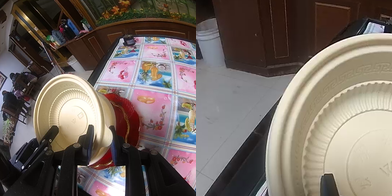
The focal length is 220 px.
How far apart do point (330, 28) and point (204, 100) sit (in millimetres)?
1005

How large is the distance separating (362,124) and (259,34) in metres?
1.439

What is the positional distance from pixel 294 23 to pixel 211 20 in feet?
2.541

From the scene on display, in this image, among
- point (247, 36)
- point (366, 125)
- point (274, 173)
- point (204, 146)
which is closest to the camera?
point (274, 173)

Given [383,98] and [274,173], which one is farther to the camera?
[383,98]

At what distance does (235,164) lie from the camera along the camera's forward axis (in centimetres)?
28.4

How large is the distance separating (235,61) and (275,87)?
0.420 metres

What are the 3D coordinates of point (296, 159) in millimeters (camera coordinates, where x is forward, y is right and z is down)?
(105, 1, 30)

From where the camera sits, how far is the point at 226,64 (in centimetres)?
182.2

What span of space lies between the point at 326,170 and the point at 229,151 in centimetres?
116.5

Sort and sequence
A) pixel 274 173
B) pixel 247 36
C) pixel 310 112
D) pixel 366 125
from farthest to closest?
1. pixel 247 36
2. pixel 366 125
3. pixel 310 112
4. pixel 274 173

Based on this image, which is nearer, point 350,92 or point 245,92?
point 350,92

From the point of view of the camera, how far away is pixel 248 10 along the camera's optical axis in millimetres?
1383

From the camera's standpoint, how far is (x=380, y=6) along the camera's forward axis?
1.149 metres

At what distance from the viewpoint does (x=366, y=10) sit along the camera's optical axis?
47.24 inches

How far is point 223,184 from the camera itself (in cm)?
25.8

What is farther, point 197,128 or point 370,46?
point 197,128

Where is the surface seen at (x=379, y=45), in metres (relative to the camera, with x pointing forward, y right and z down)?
(0.126, 0.051, -0.033)

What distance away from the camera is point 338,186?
0.408 ft

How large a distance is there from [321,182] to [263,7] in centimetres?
141.1

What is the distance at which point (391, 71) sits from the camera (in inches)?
5.33

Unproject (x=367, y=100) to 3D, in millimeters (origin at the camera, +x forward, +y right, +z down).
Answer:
(145, 49, 1)

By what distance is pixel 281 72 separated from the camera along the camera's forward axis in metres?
1.698
